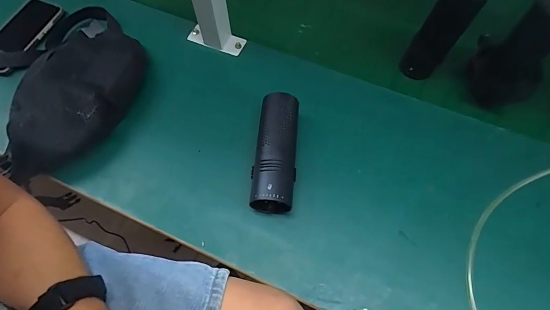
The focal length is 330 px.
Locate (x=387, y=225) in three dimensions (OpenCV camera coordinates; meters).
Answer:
(0.151, 0.095, 0.447)

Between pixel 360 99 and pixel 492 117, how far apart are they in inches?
8.86

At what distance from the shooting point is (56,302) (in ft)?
0.965

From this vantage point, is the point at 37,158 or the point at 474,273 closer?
the point at 474,273

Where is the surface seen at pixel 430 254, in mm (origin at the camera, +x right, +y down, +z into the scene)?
(202, 130, 433)

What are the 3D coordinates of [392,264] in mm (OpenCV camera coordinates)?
(153, 142, 432)

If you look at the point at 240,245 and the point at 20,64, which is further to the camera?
the point at 20,64

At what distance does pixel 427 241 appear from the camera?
0.438 metres

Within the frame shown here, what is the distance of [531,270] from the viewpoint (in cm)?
40.6

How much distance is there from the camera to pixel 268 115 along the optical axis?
46.1cm

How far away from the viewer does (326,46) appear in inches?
41.69

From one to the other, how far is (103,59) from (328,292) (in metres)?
0.462

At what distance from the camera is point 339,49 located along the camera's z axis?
40.11 inches

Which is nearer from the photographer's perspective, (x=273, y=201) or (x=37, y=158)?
(x=273, y=201)

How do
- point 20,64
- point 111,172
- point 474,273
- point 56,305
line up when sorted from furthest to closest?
point 20,64 > point 111,172 > point 474,273 > point 56,305

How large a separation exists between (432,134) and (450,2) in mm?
175

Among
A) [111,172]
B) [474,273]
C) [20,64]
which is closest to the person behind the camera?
[474,273]

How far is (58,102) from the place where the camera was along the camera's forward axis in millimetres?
468

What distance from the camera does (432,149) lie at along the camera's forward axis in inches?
18.31

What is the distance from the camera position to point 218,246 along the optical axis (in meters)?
0.434

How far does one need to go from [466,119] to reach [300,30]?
2.401 feet

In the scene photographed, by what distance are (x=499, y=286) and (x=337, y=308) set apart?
0.622ft

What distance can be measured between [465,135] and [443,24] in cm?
16.0
